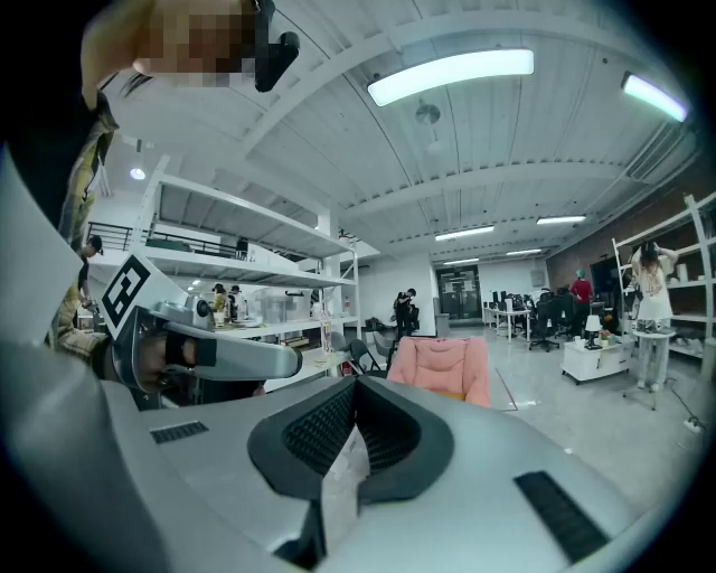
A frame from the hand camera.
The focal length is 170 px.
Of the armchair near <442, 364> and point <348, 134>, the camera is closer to the armchair near <442, 364>.
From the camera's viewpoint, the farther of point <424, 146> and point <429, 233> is point <429, 233>.
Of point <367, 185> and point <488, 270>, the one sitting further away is point <488, 270>.
